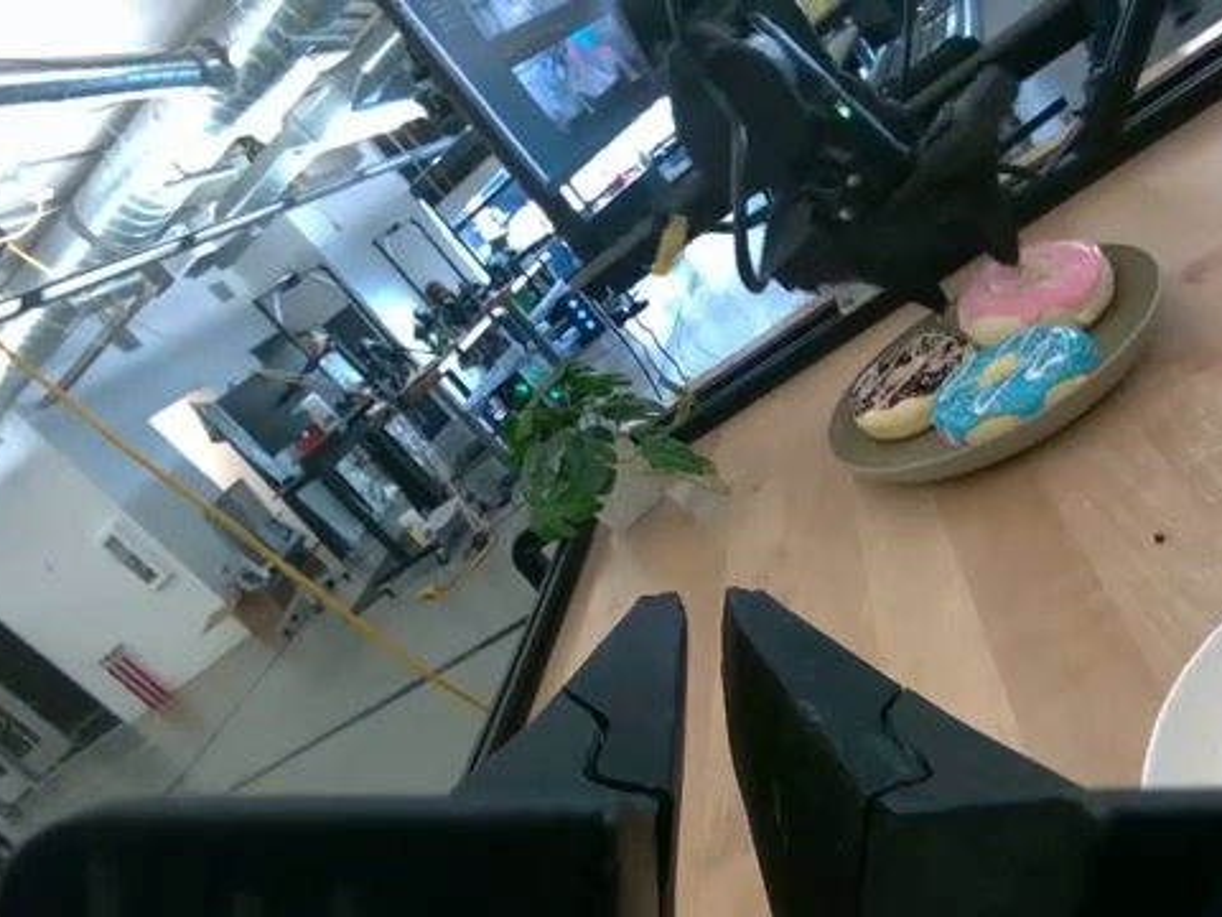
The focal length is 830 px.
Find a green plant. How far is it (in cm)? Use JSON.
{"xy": [586, 408], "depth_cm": 65.4}
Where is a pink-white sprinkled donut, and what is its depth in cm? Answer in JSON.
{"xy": [1055, 291], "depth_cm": 42.2}
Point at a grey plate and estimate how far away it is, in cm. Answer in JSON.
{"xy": [920, 459], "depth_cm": 44.2}
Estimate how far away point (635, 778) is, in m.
0.059
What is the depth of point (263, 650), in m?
4.332
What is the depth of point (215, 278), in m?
4.169
